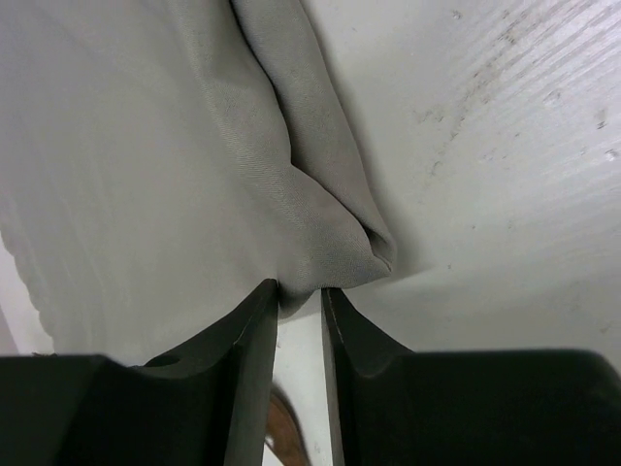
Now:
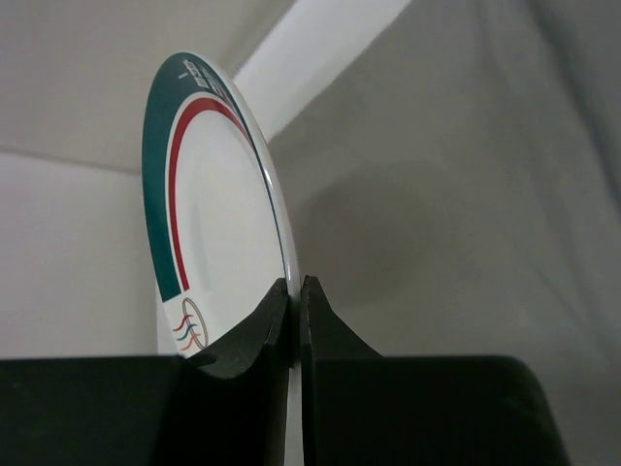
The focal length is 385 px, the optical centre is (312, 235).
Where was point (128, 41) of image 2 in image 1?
out of view
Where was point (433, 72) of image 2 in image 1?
out of view
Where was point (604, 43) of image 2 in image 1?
out of view
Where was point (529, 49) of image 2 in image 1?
out of view
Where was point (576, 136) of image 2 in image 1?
out of view
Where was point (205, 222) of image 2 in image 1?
out of view
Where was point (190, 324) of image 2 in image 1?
out of view
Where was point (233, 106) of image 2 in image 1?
out of view
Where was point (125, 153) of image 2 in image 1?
out of view
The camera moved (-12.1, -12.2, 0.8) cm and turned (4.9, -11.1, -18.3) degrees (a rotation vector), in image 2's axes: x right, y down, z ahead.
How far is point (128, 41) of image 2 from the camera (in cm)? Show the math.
Same point in image 1: out of view, so can't triangulate
Depth ≈ 48.2 cm
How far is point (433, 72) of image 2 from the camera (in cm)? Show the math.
Same point in image 1: out of view, so can't triangulate
Depth ≈ 26.0 cm
